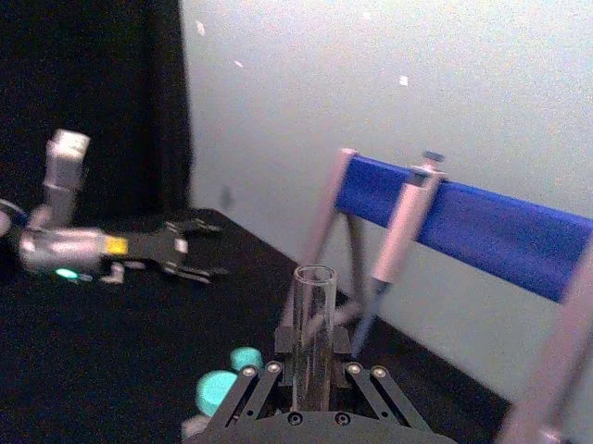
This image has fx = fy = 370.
How far does pixel (26, 104) lie from the point of view of this shot (meters)? Digits only.
Answer: 0.828
How far is pixel (355, 40) from where the picture was taken (meters)? Digits only.
Answer: 0.547
Let me check the distance from pixel (35, 382) to pixel (26, 104). I need it in meters. Digits only.
Answer: 0.692
Estimate the distance between the camera and pixel (309, 18). I need it in meters. Digits only.
Answer: 0.611
How far away does pixel (294, 190) sit from the point where this was shot (meters)? Digits only.
Answer: 0.729
